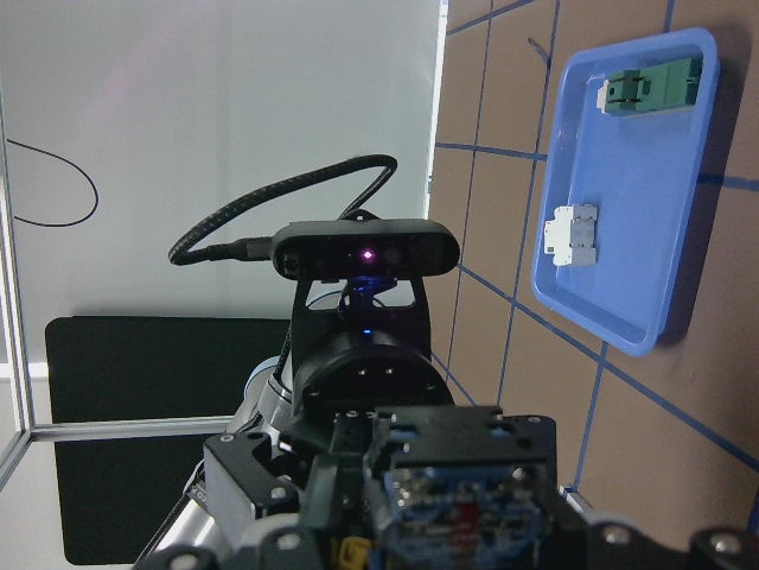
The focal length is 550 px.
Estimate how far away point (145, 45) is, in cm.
188.9
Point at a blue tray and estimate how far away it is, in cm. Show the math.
Pixel: (631, 166)
Endpoints: (588, 329), (648, 38)
Size in pixels = sqrt((648 - 588)^2 + (329 - 38)^2) = 297 px
Actual size: about 33.4 cm
Depth = focal length * actual size / size in pixels = 550 * 33.4 / 297 = 61.9 cm
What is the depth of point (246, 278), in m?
2.169
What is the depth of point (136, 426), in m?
1.254
